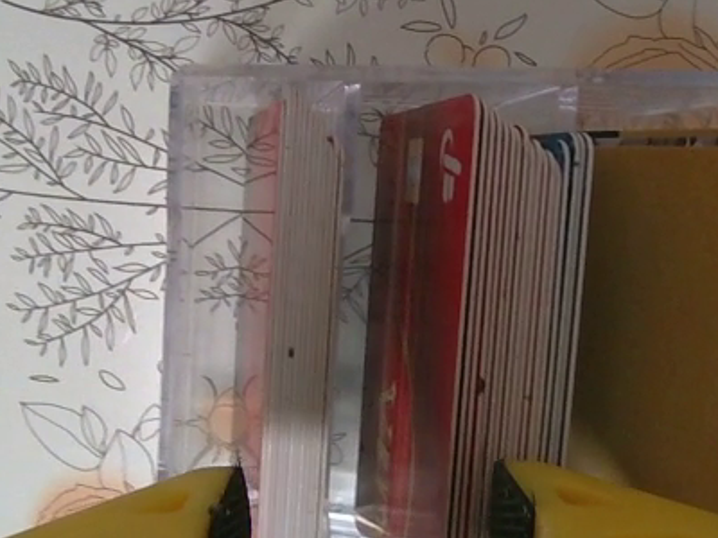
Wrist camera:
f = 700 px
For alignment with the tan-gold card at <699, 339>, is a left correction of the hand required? No.
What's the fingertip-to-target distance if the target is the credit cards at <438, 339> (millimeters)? That's about 23 mm.
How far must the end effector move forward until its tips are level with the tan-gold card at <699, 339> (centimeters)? It's 0.5 cm.
